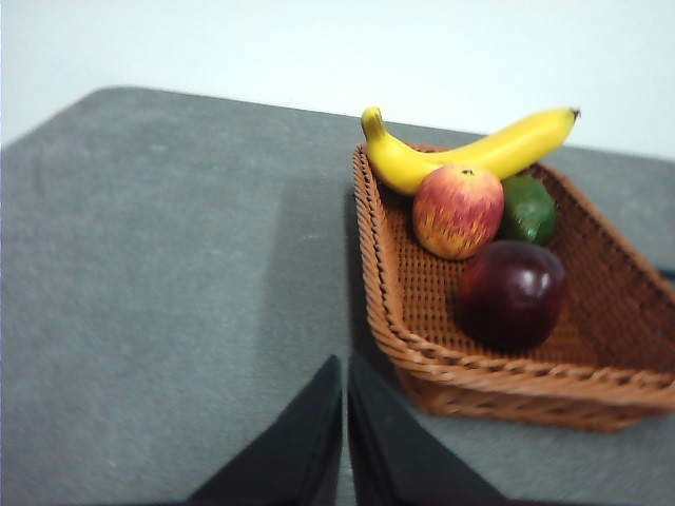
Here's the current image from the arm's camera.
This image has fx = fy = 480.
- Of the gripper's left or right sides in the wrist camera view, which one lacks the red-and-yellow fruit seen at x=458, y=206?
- Left
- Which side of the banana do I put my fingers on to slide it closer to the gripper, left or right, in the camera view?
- Right
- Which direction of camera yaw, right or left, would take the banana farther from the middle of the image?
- Left
